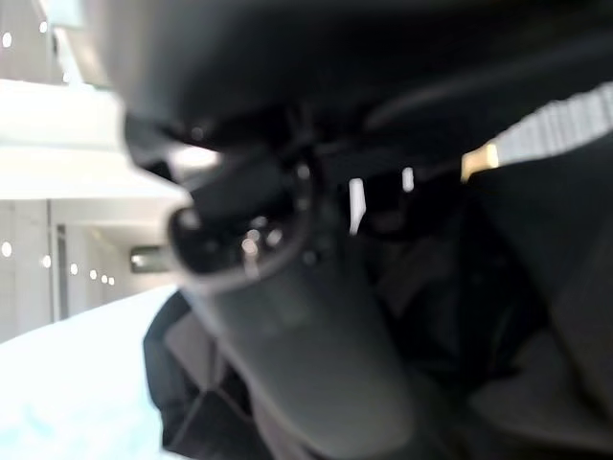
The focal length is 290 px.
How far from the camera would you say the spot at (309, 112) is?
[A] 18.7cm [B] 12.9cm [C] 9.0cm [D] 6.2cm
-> [D] 6.2cm
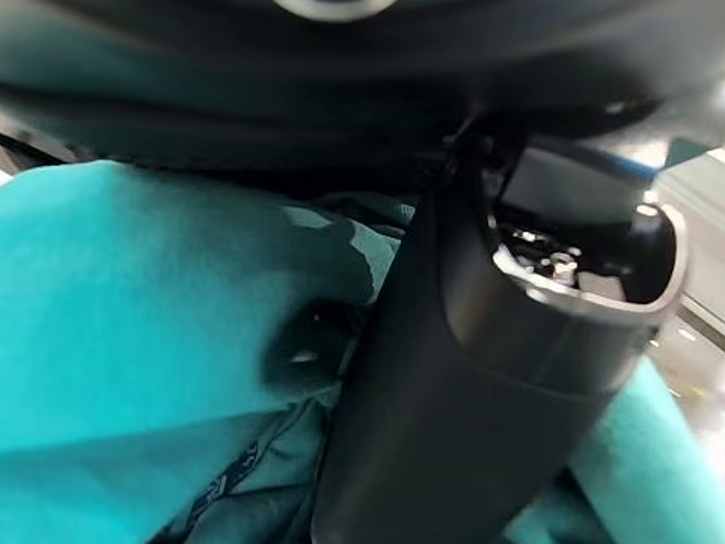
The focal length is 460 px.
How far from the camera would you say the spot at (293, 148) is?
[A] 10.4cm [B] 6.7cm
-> [B] 6.7cm
